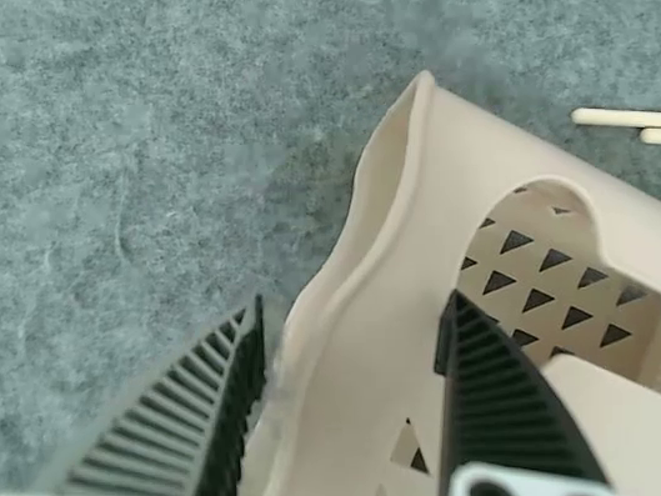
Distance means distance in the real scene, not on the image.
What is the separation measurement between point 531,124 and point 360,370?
0.461 feet

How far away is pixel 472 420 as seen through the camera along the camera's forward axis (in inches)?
3.74

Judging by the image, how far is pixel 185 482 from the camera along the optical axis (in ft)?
0.273

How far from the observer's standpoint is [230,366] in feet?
0.356

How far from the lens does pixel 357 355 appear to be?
13.2 cm

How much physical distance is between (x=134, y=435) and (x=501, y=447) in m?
0.057

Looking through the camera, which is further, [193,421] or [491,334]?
[491,334]

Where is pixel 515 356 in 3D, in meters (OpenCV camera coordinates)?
(0.035, 0.020, 0.108)

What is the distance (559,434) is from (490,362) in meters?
0.021

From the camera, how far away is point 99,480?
8.1cm

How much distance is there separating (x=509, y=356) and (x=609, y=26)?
0.582ft

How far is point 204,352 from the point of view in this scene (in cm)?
11.1

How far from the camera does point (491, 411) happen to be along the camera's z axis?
96mm

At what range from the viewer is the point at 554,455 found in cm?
8.6

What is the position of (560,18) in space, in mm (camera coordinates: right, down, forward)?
(90, -90, 225)

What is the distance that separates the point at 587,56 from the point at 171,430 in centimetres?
21.3

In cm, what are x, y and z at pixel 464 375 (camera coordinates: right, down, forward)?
(2.5, 2.4, 10.6)

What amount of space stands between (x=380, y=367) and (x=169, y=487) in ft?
0.210

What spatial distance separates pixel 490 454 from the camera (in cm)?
8.7
